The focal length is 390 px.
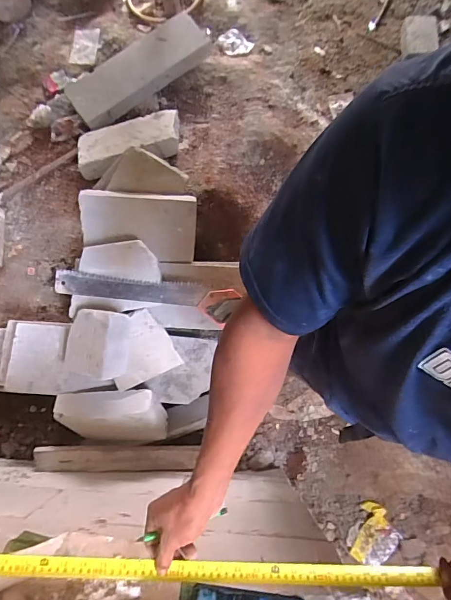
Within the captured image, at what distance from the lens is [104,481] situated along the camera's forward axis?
1032 mm

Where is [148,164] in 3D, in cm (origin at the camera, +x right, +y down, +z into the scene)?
(-22.4, -39.8, 111.6)

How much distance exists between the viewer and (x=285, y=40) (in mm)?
1743

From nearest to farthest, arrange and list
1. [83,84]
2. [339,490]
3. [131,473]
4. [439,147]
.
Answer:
[439,147] → [131,473] → [339,490] → [83,84]

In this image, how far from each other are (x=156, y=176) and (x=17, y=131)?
2.761 ft

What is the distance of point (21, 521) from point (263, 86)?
1.64 meters

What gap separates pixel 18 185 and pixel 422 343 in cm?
164.5

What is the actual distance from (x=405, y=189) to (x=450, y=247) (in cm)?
4.3

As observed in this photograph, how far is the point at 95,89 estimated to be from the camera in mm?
1515

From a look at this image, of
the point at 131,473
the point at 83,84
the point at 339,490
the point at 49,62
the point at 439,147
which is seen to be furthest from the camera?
the point at 49,62

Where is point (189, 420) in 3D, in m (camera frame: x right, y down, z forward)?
(-0.112, 0.375, 1.245)

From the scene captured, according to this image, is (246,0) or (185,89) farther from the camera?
(246,0)

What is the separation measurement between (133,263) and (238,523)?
68.0 cm

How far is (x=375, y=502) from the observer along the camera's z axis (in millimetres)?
1350

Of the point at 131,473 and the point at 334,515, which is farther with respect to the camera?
the point at 334,515

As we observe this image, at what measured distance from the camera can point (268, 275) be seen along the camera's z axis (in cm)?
35.4

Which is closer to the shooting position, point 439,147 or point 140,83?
point 439,147

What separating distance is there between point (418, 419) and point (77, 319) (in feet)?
2.90

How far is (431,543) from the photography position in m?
1.32

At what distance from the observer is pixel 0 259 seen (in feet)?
4.58

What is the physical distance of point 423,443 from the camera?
447mm

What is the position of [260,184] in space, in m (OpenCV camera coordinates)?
(0.130, -0.440, 1.454)

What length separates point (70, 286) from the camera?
106.1 centimetres
